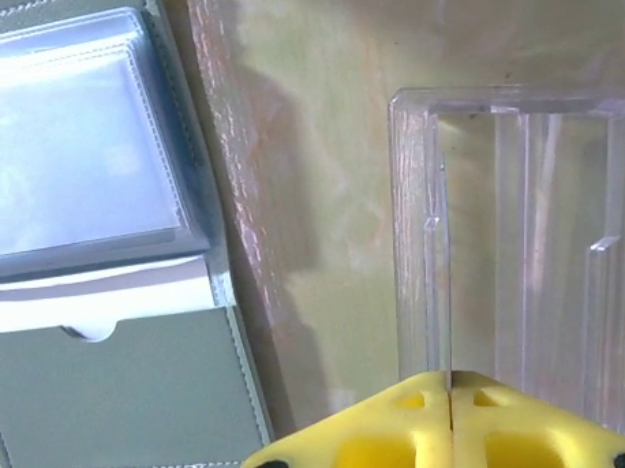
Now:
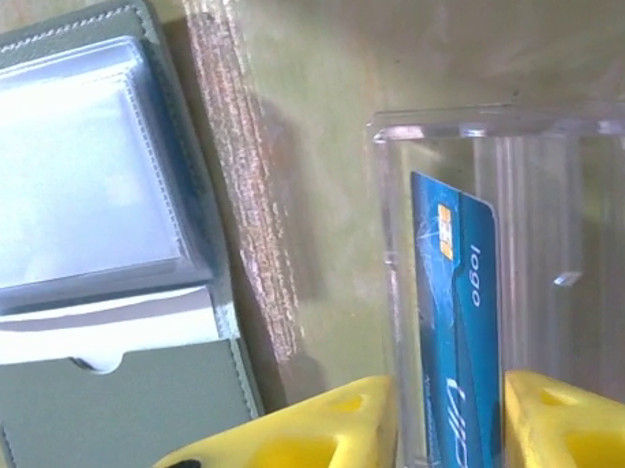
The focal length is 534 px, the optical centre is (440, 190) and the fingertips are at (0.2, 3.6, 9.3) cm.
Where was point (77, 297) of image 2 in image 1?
[68, 266]
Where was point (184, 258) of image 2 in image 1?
[183, 227]
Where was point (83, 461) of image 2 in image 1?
[72, 428]
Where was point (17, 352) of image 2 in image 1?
[4, 321]
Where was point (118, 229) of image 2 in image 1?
[114, 199]
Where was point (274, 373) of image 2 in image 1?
[268, 339]
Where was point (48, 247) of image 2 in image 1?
[40, 216]
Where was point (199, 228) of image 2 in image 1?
[197, 199]
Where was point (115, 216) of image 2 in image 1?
[111, 186]
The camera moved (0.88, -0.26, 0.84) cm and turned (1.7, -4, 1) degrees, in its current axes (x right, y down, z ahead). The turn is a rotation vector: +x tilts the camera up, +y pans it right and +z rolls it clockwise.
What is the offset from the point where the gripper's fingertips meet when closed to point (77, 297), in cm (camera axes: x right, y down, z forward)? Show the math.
Same point in image 1: (68, 266)
Lens distortion: small
Without the rotation = (68, 266) rotated by (-1.7, 4, -1) degrees = (121, 284)
Shift in x = 121 - 77 = 44 px
Pixels from centre = 121 - 440 = -319 px
Depth = (focal length * move right - pixels from centre * move ahead) / shift = (534 * 0.88 - (-319) * 0.84) / 44 = (469.92 - (-267.96)) / 44 = 737.88 / 44 = 16.8 cm
Right of the camera ≈ -11.6 cm
Down from the camera ≈ 3.4 cm
Offset = (right, down, depth) - fingertips = (-11.6, 3.4, 16.8) - (0.2, 3.6, 9.3) = (-11.8, -0.2, 7.5) cm
Is that point where the fingertips would close? no
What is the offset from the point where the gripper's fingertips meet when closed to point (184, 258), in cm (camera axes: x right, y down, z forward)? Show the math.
Same point in image 1: (183, 227)
Lens distortion: small
Without the rotation = (183, 227) rotated by (-1.7, 4, -1) degrees = (228, 246)
Shift in x = 228 - 184 = 44 px
Pixels from centre = 228 - 440 = -212 px
Depth = (focal length * move right - pixels from centre * move ahead) / shift = (534 * 0.88 - (-212) * 0.84) / 44 = (469.92 - (-178.08)) / 44 = 648 / 44 = 14.7 cm
Right of the camera = (x - centre x) * depth / focal length = (184 - 440) * 14.7 / 534 = -7.0 cm
Down from the camera = (y - centre y) * depth / focal length = (258 - 190) * 14.7 / 534 = 1.9 cm
Offset = (right, down, depth) - fingertips = (-7.0, 1.9, 14.7) - (0.2, 3.6, 9.3) = (-7.2, -1.7, 5.4) cm
Is that point where the fingertips would close? no
